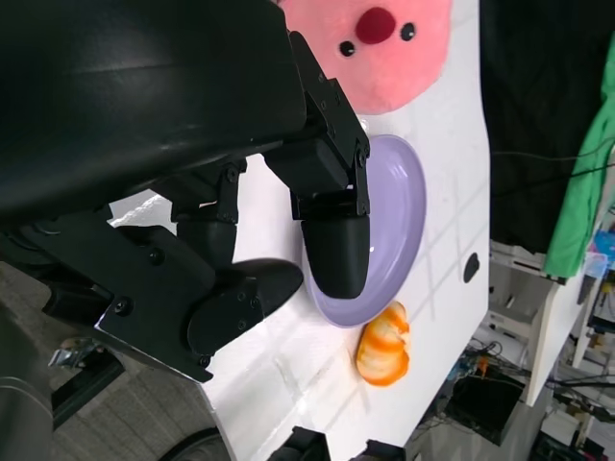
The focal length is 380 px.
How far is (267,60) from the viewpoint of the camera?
81mm

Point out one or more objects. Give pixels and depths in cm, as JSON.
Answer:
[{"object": "plate", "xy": [400, 206], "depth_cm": 44.6}]

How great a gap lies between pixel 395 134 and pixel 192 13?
0.38m

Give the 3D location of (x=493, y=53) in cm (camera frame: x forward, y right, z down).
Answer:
(78.0, 37.3, -36.7)

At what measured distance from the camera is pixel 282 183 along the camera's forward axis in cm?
31.6

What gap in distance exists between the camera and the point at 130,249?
81 millimetres

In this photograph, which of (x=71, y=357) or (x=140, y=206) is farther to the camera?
(x=71, y=357)

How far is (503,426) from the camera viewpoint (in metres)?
2.42

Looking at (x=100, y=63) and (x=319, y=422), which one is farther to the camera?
(x=319, y=422)

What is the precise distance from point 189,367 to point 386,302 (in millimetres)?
372

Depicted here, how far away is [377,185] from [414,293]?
0.22 meters

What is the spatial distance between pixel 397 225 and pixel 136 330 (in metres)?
0.40

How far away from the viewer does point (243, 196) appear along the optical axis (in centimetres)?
29.0

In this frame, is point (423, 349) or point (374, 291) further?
point (423, 349)

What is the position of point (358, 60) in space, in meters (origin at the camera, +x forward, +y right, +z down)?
(0.240, 0.029, -0.107)

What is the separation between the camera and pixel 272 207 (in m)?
0.32

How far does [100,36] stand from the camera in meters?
0.06

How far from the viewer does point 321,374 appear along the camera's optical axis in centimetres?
42.6
